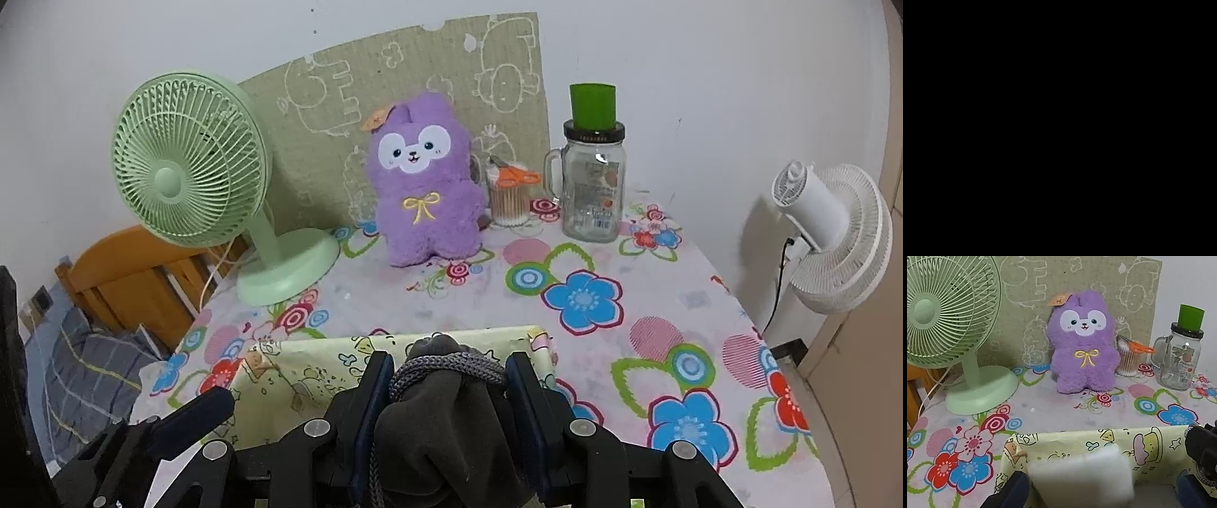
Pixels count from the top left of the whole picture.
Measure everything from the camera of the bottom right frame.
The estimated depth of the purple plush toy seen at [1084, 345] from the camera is 383 mm.
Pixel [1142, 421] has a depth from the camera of 326 mm.
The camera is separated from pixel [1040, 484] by 171 mm.
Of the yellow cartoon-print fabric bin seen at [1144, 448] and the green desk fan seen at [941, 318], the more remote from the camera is the green desk fan.
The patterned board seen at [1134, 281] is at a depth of 431 mm.
